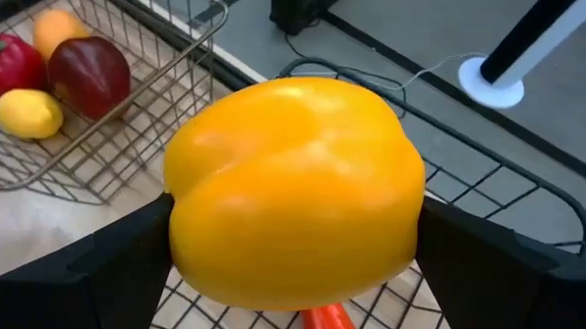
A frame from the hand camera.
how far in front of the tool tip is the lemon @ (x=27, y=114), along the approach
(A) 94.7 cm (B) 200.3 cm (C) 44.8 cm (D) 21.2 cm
D
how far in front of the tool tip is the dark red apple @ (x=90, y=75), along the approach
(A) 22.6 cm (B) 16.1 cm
A
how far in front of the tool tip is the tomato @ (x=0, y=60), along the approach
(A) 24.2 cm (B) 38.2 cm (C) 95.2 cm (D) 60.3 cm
A
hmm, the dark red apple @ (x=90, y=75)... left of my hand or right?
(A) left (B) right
A
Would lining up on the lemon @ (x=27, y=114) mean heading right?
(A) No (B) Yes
A
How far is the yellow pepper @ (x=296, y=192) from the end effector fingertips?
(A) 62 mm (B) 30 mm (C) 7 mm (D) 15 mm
B
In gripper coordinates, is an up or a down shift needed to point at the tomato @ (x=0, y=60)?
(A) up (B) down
A
